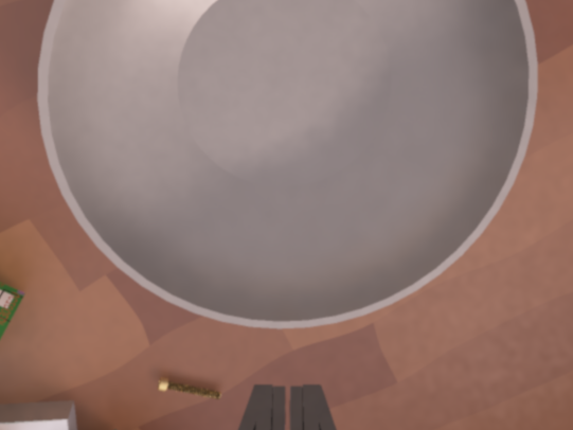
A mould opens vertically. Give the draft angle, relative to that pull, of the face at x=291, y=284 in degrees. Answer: 35
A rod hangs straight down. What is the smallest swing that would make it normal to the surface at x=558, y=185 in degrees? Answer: 0
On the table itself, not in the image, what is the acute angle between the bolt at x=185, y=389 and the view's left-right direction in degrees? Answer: 18
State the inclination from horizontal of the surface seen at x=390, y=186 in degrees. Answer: 32
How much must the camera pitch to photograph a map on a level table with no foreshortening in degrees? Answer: 24
